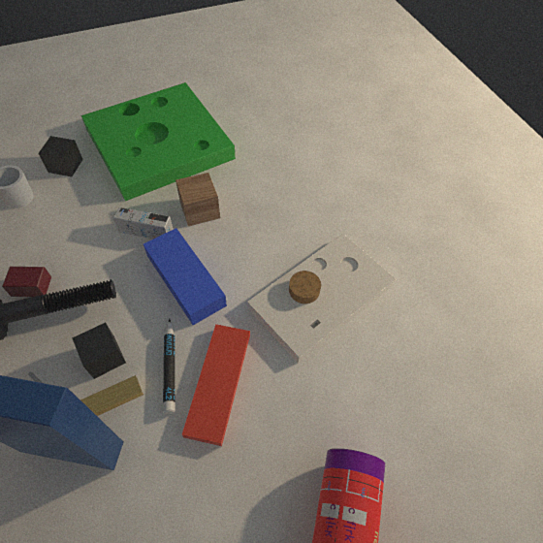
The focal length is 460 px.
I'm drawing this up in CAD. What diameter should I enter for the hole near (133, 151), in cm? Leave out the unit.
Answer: 1.8
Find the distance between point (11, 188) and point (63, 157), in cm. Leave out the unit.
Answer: 6.8
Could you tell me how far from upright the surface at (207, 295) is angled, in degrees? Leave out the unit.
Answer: 90
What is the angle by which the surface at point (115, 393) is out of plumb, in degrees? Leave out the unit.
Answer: 90
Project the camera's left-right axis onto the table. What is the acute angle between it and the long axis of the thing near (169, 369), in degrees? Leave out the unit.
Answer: 83
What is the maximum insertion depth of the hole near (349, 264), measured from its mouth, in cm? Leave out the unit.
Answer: 0.4
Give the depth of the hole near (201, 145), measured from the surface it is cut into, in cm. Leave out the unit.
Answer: 0.5
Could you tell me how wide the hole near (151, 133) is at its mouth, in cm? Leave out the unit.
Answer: 4.2
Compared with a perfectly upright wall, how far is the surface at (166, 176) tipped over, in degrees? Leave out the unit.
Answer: 1
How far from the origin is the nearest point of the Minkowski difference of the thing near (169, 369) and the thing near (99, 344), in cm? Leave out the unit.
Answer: 3.6
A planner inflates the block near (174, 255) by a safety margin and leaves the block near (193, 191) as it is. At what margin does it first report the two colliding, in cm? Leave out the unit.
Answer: 2.1
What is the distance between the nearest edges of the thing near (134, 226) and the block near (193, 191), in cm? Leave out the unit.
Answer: 1.7
